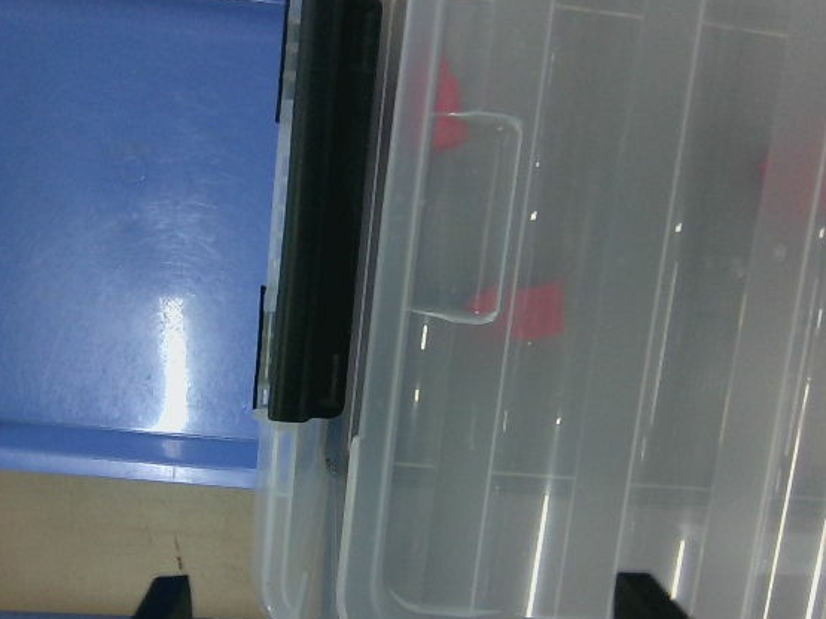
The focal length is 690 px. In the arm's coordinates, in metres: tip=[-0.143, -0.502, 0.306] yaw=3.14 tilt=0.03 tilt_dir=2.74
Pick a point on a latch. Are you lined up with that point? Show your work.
Latch: pixel (311, 198)
Where the gripper would land: (361, 366)
Gap right in the image: about -0.025 m
Gap up in the image: about 0.097 m
Image right, in the arm's axes = (cos(yaw), sin(yaw)) = (cos(3.14), sin(3.14)) = (-1.000, 0.002)
Image up, in the arm's axes = (-sin(yaw), cos(yaw)) = (-0.002, -1.000)
Move = gap right * image right + gap up * image up = -0.025 * (-1.000, 0.002) + 0.097 * (-0.002, -1.000) = (0.025, -0.097) m
Goal = tip + move = (-0.143, -0.502) + (0.025, -0.097) = (-0.118, -0.599) m
Length of the move = sqrt(0.025^2 + (-0.097)^2) = 0.100 m
Lined up (within 0.02 m)? 0.100 >= 0.02, so no
